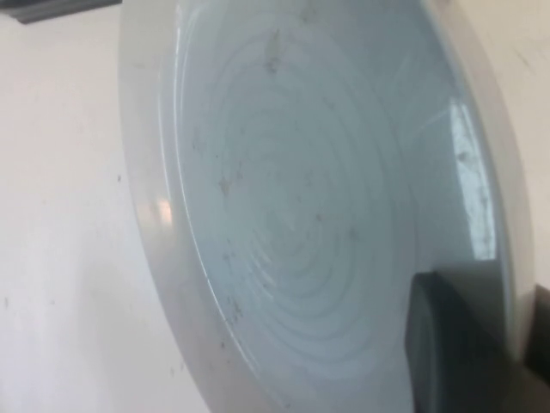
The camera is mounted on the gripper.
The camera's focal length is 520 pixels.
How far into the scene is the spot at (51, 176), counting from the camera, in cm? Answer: 41.9
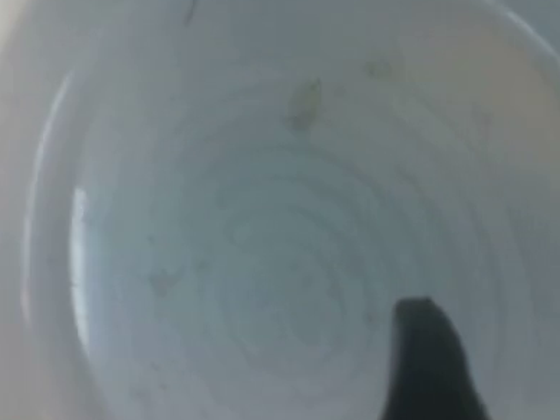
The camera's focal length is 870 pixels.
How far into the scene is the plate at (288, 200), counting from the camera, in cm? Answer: 21.5
